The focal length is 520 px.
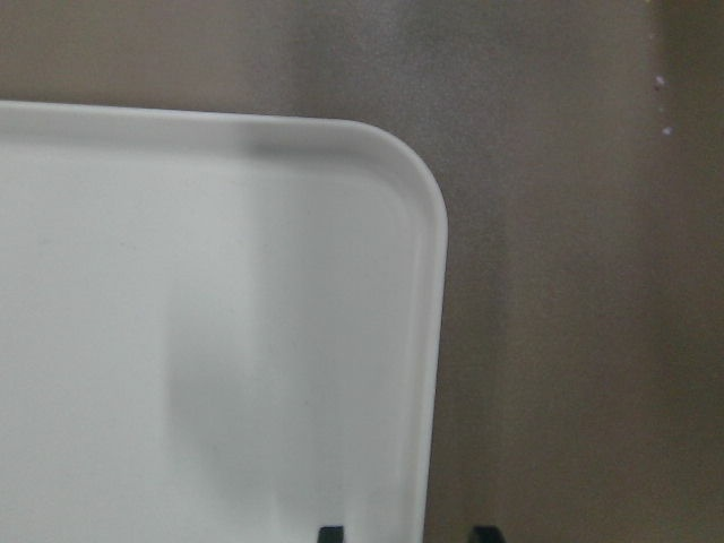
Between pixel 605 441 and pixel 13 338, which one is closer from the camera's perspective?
pixel 605 441

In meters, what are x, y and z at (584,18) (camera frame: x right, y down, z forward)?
(0.073, -0.083, 0.173)

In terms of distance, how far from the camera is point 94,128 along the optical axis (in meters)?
0.178

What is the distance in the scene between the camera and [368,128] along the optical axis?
16.8cm

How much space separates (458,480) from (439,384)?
29 millimetres

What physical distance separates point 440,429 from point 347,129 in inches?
3.88

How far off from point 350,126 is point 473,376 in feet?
0.289

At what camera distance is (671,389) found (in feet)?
0.507

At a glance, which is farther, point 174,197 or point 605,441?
point 174,197

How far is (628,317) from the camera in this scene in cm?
15.9

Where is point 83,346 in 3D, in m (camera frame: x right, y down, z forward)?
(-0.093, 0.025, 0.173)

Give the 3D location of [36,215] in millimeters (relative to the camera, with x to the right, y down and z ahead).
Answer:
(-113, -19, 180)

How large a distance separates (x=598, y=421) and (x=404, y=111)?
0.115 metres

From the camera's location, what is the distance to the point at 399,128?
0.174 metres

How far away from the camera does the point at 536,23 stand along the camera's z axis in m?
0.174

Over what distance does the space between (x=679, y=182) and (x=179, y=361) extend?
16.8 cm

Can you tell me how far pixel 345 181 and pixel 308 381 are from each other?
0.066m

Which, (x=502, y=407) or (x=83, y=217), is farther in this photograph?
(x=83, y=217)

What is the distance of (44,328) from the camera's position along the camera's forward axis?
175 millimetres

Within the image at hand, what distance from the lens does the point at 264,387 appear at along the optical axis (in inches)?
6.52

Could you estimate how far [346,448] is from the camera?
161 mm
